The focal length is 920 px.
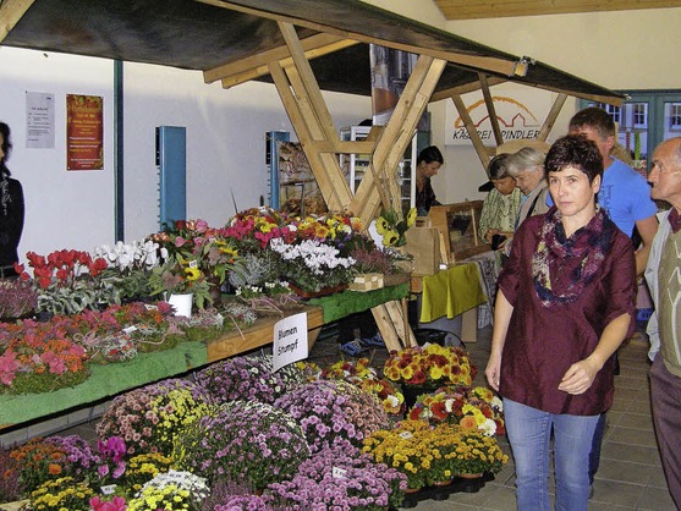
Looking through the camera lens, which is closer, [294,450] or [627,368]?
[294,450]

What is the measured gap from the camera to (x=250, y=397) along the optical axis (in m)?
4.82

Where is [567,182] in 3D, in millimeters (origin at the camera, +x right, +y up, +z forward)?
(816, 261, 3312)

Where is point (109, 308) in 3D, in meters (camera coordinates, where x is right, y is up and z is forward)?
(-1.01, -0.23, 4.03)

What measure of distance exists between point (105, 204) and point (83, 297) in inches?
93.3

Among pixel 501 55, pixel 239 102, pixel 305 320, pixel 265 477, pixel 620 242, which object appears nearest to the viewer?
pixel 620 242

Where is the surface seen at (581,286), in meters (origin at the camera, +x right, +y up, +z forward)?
(0.86, -0.11, 3.29)

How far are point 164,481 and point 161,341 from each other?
22.7 inches

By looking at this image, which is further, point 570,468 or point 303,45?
point 303,45

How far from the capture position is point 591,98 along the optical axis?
32.9 feet

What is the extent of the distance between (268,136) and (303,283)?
3.18m

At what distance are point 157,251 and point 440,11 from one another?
31.8 feet

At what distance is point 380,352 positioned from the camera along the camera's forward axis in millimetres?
8418

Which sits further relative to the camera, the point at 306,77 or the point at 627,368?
the point at 627,368

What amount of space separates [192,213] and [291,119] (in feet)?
3.76

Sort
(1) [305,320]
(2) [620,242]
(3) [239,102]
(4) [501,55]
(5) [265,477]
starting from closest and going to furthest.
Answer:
(2) [620,242] < (5) [265,477] < (1) [305,320] < (4) [501,55] < (3) [239,102]

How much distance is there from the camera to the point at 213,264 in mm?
4674

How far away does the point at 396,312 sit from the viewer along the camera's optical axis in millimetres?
6773

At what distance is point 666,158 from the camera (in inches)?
154

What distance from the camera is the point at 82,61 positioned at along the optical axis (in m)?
6.09

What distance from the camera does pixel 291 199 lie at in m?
8.25

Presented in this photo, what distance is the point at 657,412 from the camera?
404cm

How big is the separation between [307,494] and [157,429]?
94 centimetres
